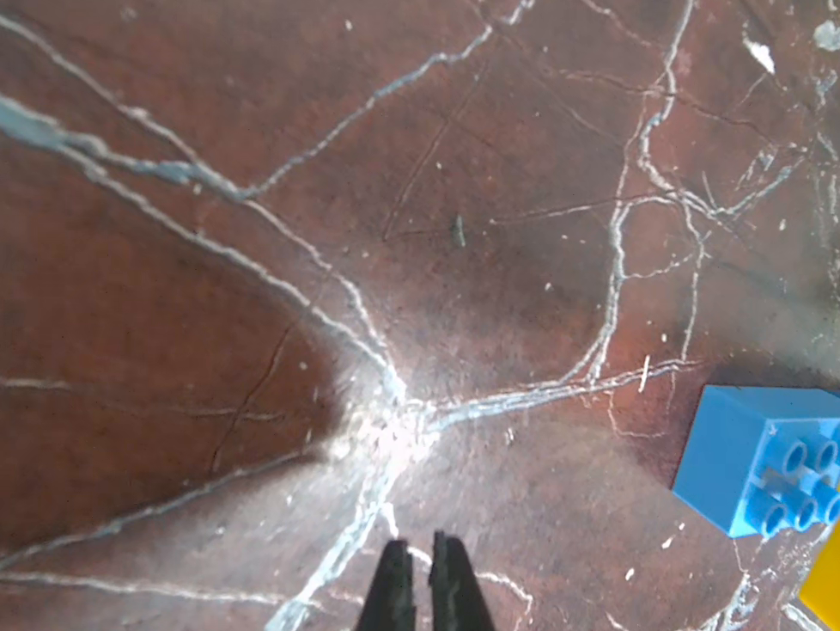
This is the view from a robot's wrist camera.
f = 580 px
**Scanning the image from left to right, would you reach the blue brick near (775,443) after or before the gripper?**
after

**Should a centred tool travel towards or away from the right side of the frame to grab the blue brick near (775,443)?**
towards

